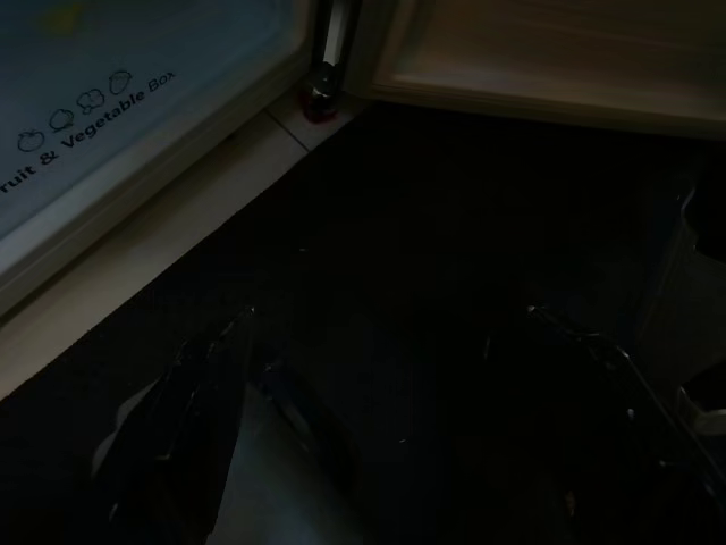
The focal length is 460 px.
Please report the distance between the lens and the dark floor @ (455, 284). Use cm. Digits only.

47.1

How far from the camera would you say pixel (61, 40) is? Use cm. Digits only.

29.1

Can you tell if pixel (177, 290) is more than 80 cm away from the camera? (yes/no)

No

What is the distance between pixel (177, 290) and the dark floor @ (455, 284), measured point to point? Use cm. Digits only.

26.7

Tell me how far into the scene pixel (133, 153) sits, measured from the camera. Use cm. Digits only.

36.6

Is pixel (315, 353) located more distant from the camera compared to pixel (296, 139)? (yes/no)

No

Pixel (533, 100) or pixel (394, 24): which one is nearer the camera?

pixel (394, 24)

